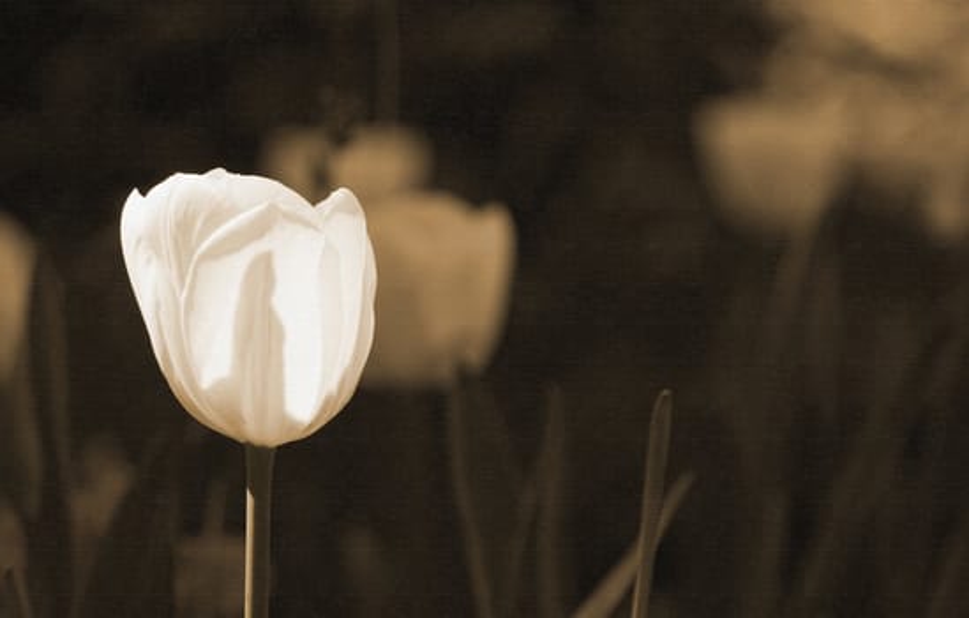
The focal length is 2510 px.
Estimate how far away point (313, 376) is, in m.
0.601
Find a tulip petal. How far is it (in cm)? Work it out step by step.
Pixel: (352, 297)
Opposite edges: (339, 410), (350, 191)
Size in the image = sqrt((350 - 339)^2 + (410 - 191)^2) = 219 px
Actual size ≈ 5.2 cm
Depth = focal length * actual size / size in the image = 2510 * 5.2 / 219 = 59.6 cm
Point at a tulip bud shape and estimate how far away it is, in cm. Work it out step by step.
Pixel: (253, 301)
Opposite edges: (179, 173), (327, 421)
Size in the image = sqrt((327 - 179)^2 + (421 - 173)^2) = 289 px
Actual size ≈ 6.9 cm
Depth = focal length * actual size / size in the image = 2510 * 6.9 / 289 = 59.9 cm
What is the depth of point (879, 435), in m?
0.775
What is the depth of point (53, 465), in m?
0.731
